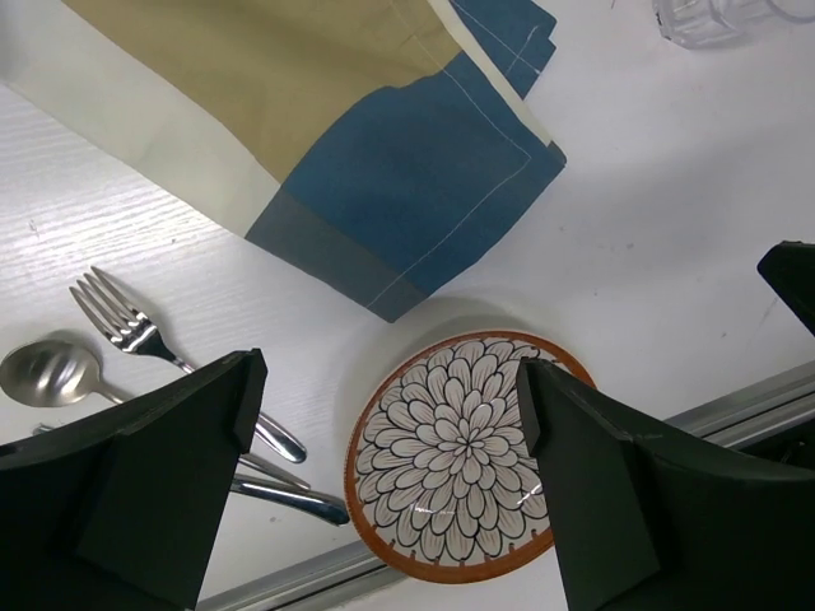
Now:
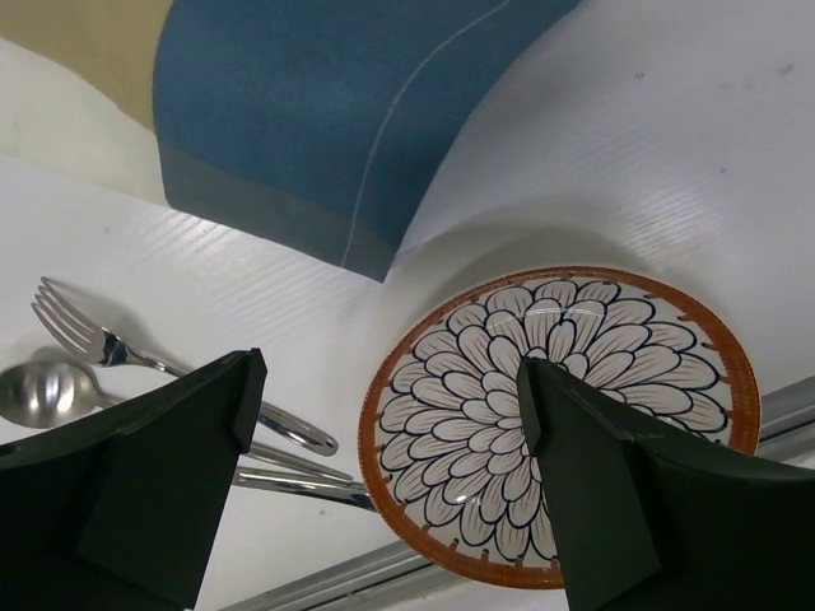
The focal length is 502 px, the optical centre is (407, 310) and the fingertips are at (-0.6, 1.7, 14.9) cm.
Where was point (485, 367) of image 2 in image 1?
[439, 399]
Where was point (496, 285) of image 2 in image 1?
[469, 337]
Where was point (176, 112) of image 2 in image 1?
[311, 176]
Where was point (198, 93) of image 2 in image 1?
[337, 170]
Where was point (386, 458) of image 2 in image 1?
[359, 462]
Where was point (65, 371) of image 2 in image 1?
[80, 355]
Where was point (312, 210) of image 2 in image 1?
[371, 261]
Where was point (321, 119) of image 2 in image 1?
[420, 208]
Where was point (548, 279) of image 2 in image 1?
[500, 339]
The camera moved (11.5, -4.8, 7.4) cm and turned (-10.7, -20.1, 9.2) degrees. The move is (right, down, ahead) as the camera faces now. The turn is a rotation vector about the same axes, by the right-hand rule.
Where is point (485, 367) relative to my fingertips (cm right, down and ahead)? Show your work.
Match in image 1: (439, 399)
Lens distortion: small
Corrected for the turn = (439, 399) rotated by (10.7, 20.1, -9.2) degrees = (633, 286)
Shift in x = 633 - 485 = 148 px
Pixels from centre = 633 - 407 = 226 px
Depth = (focal length * move right - pixels from centre * move ahead) / shift = (502 * 11.5 - 226 * 7.4) / 148 = (5773 - 1672.4) / 148 = 4100.6 / 148 = 27.7 cm
Right of the camera = (x - centre x) * depth / focal length = (485 - 407) * 27.7 / 502 = 4.3 cm
Down from the camera = (y - centre y) * depth / focal length = (367 - 310) * 27.7 / 502 = 3.1 cm
Offset = (right, down, depth) - fingertips = (4.3, 3.1, 27.7) - (-0.6, 1.7, 14.9) = (4.9, 1.4, 12.8) cm
Between the fingers? no
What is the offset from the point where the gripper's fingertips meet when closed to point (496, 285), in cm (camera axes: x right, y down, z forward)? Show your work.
Match in image 1: (469, 337)
Lens distortion: small
Corrected for the turn = (469, 337) rotated by (10.7, 20.1, -9.2) degrees = (662, 213)
Shift in x = 662 - 496 = 166 px
Pixels from centre = 662 - 407 = 255 px
Depth = (focal length * move right - pixels from centre * move ahead) / shift = (502 * 11.5 - 255 * 7.4) / 166 = (5773 - 1887) / 166 = 3886 / 166 = 23.4 cm
Right of the camera = (x - centre x) * depth / focal length = (496 - 407) * 23.4 / 502 = 4.1 cm
Down from the camera = (y - centre y) * depth / focal length = (285 - 310) * 23.4 / 502 = -1.2 cm
Offset = (right, down, depth) - fingertips = (4.1, -1.2, 23.4) - (-0.6, 1.7, 14.9) = (4.7, -2.9, 8.5) cm
Between the fingers? no
